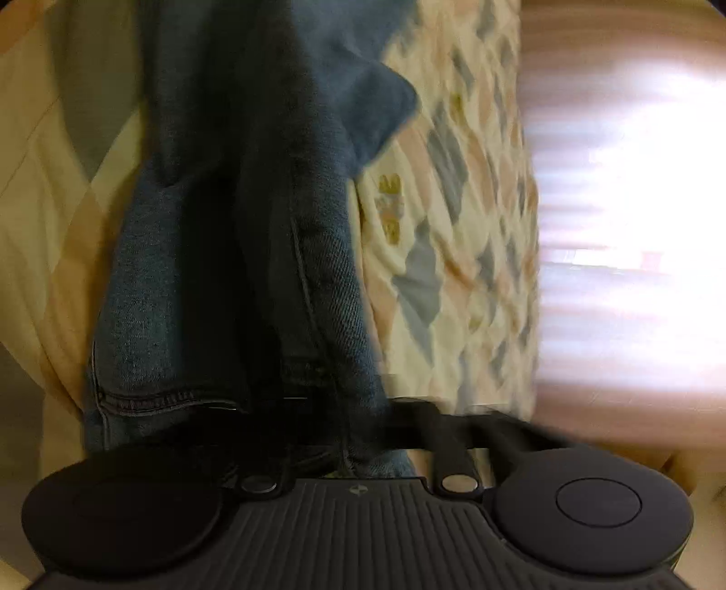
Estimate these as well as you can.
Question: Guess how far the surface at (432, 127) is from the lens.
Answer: 46.7 centimetres

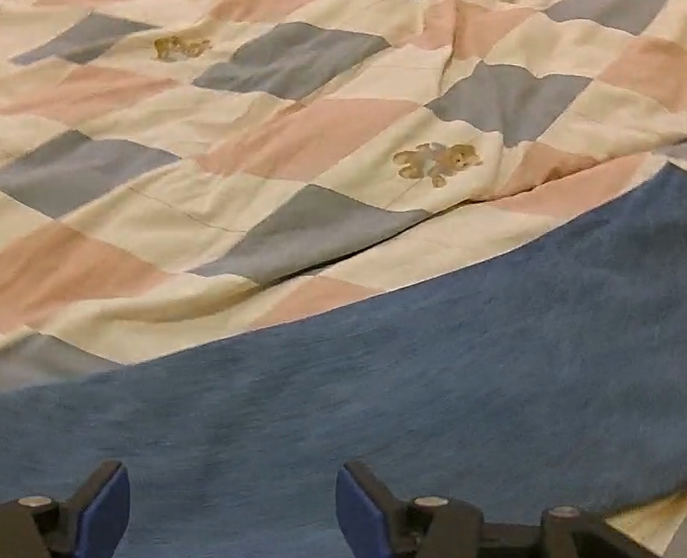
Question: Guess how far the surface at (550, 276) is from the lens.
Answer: 46.7 centimetres

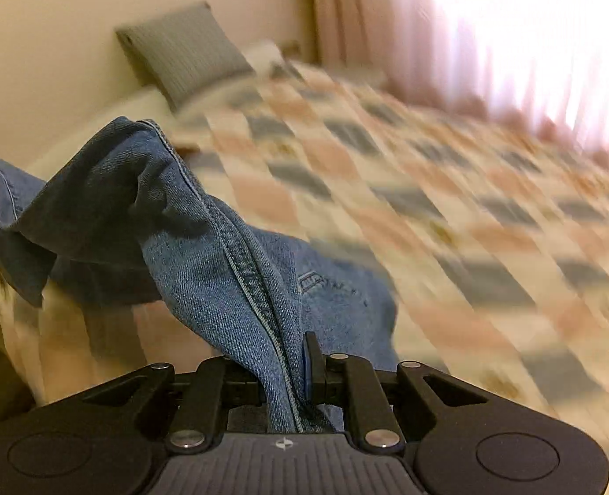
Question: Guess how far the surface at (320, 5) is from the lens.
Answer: 154.1 centimetres

